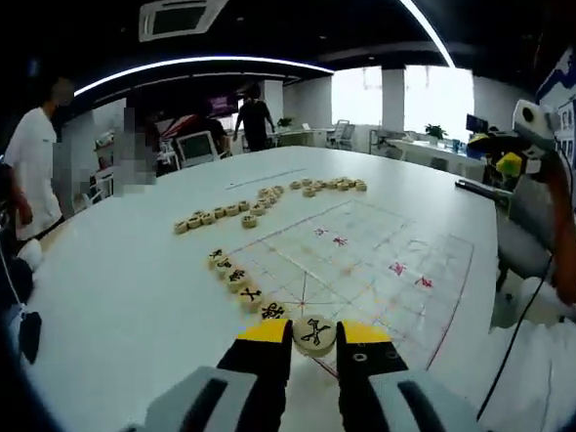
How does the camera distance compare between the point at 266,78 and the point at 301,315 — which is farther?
the point at 266,78

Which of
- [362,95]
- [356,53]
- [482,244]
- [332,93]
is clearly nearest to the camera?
[482,244]

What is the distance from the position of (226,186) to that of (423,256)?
49.5 cm

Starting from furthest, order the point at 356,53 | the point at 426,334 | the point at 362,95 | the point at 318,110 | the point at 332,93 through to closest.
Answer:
the point at 318,110 → the point at 332,93 → the point at 362,95 → the point at 356,53 → the point at 426,334

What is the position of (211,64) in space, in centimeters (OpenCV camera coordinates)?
(-193.6, -365.3, 370.6)

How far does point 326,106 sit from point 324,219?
615.1 cm

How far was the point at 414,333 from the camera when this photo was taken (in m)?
0.13

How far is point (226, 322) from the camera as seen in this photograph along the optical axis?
0.16 meters

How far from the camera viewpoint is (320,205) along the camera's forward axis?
380 millimetres

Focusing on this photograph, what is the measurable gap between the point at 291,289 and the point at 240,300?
52mm

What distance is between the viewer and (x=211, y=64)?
3746 mm

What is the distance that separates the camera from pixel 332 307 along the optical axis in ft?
0.55

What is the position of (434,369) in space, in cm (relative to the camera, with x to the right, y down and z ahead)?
(10.6, 11.4, 9.0)

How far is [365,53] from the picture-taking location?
3.25 metres

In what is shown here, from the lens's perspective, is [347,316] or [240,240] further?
[240,240]

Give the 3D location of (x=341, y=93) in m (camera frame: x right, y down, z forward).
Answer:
(1.415, -3.486, 4.931)

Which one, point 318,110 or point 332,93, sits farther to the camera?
point 318,110

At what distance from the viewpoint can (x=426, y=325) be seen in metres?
0.13

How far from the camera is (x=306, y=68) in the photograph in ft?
15.98

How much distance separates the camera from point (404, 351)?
0.11 meters

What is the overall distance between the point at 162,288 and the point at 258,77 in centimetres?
693.3

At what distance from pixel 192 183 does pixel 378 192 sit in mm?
567

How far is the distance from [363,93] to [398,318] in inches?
225.78
